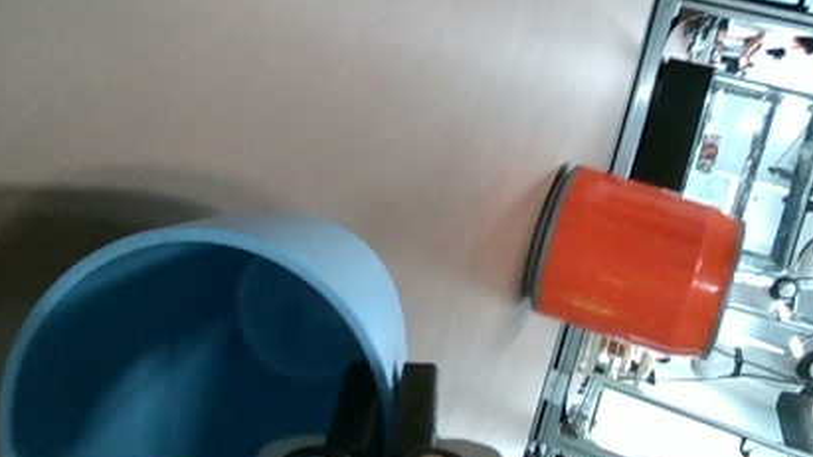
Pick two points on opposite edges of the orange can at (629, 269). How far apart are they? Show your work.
Actual size: about 16.9 cm
Endpoints: (610, 332), (655, 187)
Size in pixels = sqrt((655 - 610)^2 + (332 - 187)^2) = 152 px
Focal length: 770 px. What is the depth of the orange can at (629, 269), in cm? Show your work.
Depth = focal length * actual size / size in pixels = 770 * 16.9 / 152 = 85.6 cm
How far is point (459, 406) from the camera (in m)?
0.70
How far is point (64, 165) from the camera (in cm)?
17.9
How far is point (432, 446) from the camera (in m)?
0.13
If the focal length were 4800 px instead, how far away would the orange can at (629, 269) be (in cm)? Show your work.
Depth = focal length * actual size / size in pixels = 4800 * 16.9 / 152 = 533.7 cm
